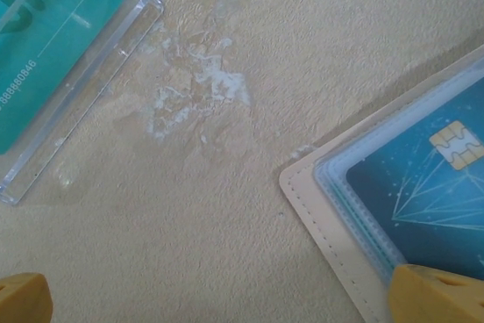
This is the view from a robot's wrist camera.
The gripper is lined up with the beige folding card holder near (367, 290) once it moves 4 centimeters to the right and 0 centimeters down.
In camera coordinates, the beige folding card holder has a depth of 10 centimeters.
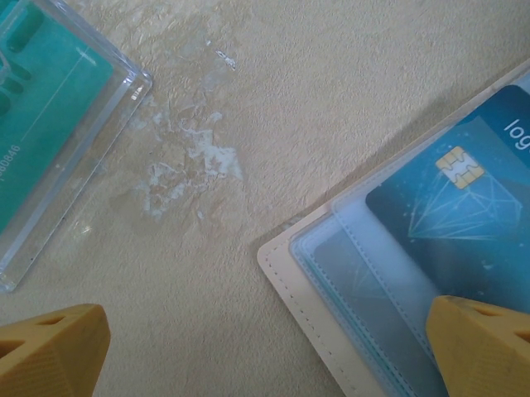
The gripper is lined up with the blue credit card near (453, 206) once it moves 6 centimeters to the right and 3 centimeters up.
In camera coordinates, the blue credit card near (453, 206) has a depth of 9 centimeters.
